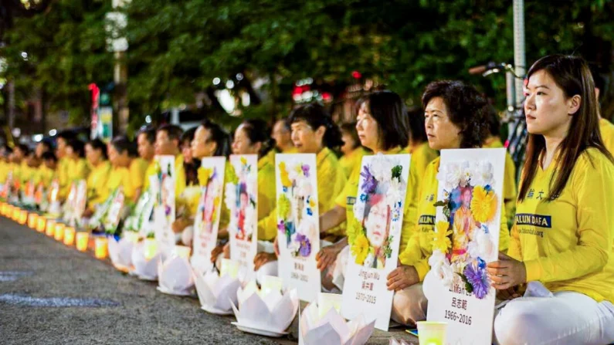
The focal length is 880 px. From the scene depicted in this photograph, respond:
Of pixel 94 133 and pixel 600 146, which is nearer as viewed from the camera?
pixel 600 146

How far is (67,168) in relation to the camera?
581 inches

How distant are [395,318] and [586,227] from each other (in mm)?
1639

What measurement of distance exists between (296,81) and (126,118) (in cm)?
488

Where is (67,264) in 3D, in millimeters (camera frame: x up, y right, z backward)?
(-907, -2364, -8672)

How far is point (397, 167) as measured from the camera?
4988mm

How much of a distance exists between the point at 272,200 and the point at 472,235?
3.35 metres

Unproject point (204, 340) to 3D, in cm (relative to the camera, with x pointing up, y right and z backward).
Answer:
(-94, -58, -493)

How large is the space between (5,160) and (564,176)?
64.7ft

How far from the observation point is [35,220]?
45.1 ft

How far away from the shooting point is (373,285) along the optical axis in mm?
5047

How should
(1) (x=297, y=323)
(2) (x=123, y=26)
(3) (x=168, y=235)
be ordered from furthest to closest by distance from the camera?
(2) (x=123, y=26) → (3) (x=168, y=235) → (1) (x=297, y=323)

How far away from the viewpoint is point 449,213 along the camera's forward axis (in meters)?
4.27

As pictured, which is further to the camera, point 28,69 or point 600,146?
point 28,69

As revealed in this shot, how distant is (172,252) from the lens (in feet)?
22.2

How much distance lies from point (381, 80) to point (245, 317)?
250 inches

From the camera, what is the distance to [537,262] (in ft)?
12.2

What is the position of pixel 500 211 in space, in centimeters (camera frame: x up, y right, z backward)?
(-17, 87, -394)

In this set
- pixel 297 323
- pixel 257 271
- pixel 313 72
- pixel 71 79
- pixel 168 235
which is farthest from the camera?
pixel 71 79

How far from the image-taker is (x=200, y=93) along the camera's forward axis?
15.5m

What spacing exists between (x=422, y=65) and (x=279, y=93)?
384cm

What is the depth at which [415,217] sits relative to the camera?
17.9ft

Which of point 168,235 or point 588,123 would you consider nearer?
point 588,123
